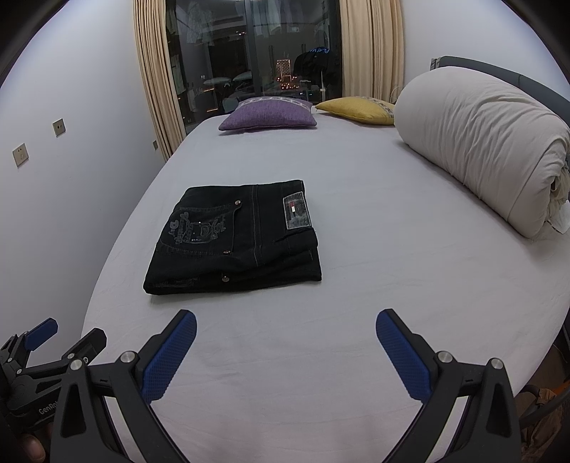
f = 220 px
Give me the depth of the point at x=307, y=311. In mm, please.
I'd estimate 285 millimetres.
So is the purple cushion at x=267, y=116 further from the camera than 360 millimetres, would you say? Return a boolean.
true
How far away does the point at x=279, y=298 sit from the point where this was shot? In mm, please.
The depth is 302 millimetres.
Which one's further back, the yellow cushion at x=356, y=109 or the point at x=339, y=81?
The point at x=339, y=81 sits farther back.
